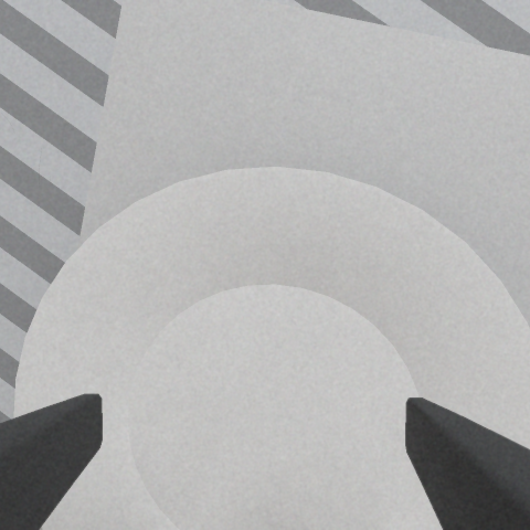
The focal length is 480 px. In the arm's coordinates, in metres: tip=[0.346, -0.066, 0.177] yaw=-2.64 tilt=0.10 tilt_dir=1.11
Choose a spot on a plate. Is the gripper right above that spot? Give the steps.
Plate: at (274, 356)
Spot straight below the gripper: (281, 340)
Offset right in the image ~ -0.003 m
Offset up in the image ~ -0.007 m
Image right, in the arm's axes = (cos(yaw), sin(yaw)) = (cos(-2.64), sin(-2.64)) = (-0.877, -0.481)
Image up, in the arm's axes = (-sin(yaw), cos(yaw)) = (0.481, -0.877)
Move = offset right * image right + offset up * image up = -0.003 * (-0.877, -0.481) + (-0.007) * (0.481, -0.877) = (-0.001, 0.008) m
New position = tip + move = (0.346, -0.066) + (-0.001, 0.008) = (0.345, -0.058) m
Length of the move = sqrt((-0.001)**2 + 0.008**2) = 0.008 m
Lined up (within 0.02 m)? 0.008 < 0.02, so yes
